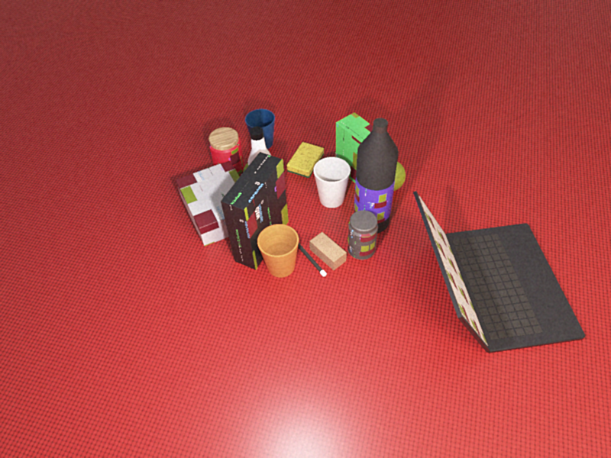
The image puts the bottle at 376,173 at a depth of 3.8 feet.
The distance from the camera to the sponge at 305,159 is 4.8 feet.
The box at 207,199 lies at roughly 4.3 feet from the camera.
